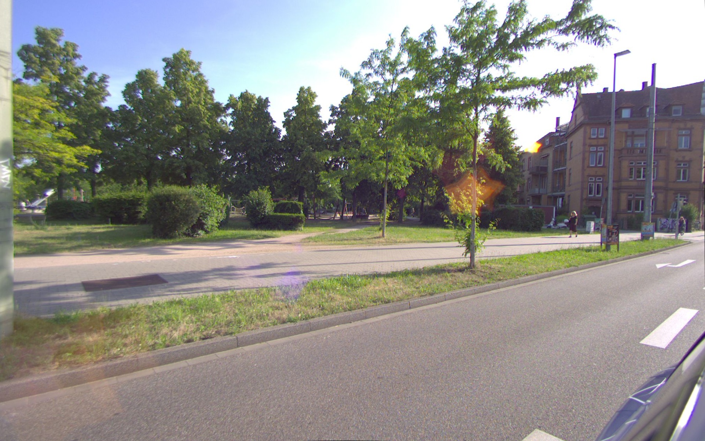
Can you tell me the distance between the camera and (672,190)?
4294 centimetres

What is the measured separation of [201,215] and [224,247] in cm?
523

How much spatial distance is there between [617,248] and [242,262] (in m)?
16.7

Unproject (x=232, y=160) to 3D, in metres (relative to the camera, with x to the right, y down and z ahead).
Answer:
(-9.45, -4.40, 29.91)

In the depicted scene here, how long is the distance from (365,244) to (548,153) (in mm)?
61125

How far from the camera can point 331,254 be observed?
10884 millimetres

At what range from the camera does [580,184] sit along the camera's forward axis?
156 ft

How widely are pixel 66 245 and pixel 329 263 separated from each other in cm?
829

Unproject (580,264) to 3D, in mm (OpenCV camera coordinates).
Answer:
(7175, 1431, 11245)

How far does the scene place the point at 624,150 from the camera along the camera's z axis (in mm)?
44056

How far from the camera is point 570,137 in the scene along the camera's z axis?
54.2m

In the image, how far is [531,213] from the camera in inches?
1142

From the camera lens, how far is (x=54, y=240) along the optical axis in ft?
41.1

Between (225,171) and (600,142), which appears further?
(600,142)

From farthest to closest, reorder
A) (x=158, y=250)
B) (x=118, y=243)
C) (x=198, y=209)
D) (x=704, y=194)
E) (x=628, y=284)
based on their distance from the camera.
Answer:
(x=704, y=194), (x=198, y=209), (x=118, y=243), (x=158, y=250), (x=628, y=284)

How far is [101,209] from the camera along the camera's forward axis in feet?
71.6

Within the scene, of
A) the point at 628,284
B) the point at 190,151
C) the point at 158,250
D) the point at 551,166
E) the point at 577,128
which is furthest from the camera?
the point at 551,166

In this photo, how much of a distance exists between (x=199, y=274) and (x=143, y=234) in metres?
10.2

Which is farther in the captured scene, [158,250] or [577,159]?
[577,159]

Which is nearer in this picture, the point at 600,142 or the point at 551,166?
the point at 600,142

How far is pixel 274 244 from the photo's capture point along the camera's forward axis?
13.4m

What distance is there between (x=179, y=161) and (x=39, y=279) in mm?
23339

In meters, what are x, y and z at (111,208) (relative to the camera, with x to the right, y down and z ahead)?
(-13.96, -0.46, 21.53)
